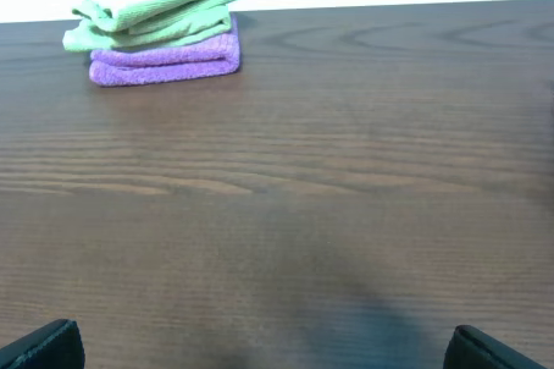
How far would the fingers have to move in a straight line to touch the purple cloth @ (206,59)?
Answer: My estimate: 36.2 cm.
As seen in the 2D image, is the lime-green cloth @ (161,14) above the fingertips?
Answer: Yes.
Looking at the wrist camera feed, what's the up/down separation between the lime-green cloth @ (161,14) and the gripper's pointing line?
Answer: Should be 6.8 cm up.
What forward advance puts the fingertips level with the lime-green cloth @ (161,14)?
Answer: Still 37.0 cm.
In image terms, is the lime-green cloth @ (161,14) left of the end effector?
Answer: Yes.
